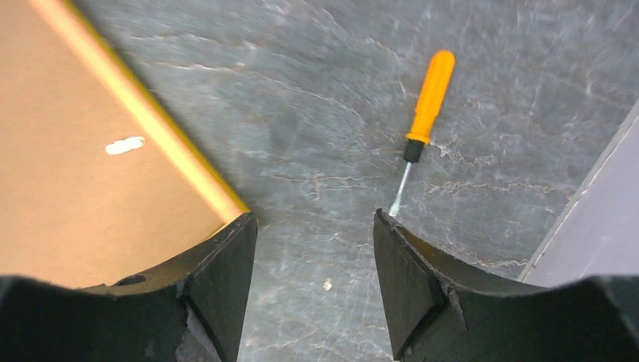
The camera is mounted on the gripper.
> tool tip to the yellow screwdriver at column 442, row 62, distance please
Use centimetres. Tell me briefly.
About 18.1 centimetres.
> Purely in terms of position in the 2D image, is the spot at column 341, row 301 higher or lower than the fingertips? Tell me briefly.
The spot at column 341, row 301 is lower in the 2D image.
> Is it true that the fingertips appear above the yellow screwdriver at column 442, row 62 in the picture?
No.
